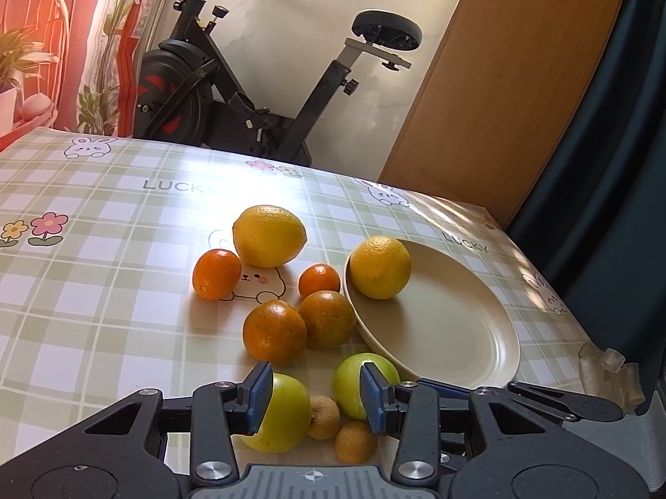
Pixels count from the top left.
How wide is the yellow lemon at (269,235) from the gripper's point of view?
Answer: Approx. 62 mm.
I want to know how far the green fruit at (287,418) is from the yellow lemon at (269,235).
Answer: Approx. 150 mm.
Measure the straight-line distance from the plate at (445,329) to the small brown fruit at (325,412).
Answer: Approx. 172 mm.
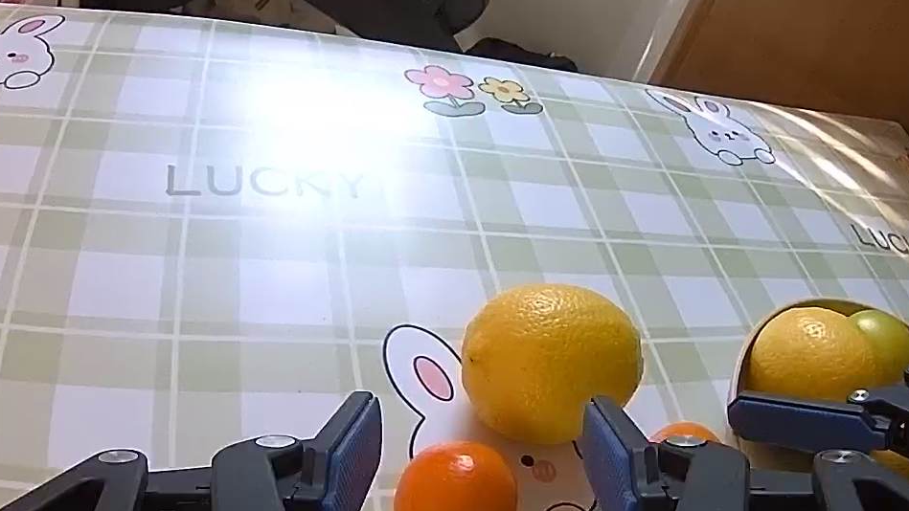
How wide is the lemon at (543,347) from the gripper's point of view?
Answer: Approx. 59 mm.
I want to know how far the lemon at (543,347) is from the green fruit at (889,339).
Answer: Approx. 174 mm.
